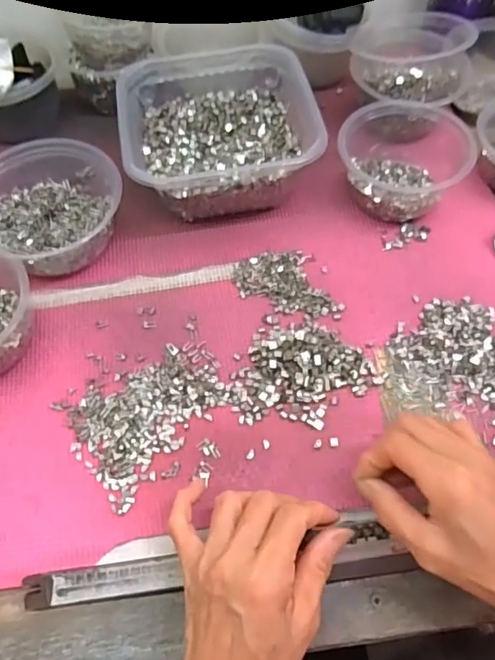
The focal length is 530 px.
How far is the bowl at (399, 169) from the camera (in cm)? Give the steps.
Opposite edges: (337, 150), (478, 151)
Real size ≈ 13.0 cm
Size in pixels = sqrt((478 - 337)^2 + (151 - 150)^2) = 141 px
Distance from the camera = focal length * real size / size in pixels = 530 * 13.0 / 141 = 48.9 cm
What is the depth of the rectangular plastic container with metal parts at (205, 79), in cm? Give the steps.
Opposite edges: (118, 132), (327, 133)
Real size ≈ 20.1 cm
Size in pixels = sqrt((327 - 118)^2 + (133 - 132)^2) = 209 px
Distance from the camera = focal length * real size / size in pixels = 530 * 20.1 / 209 = 51.0 cm
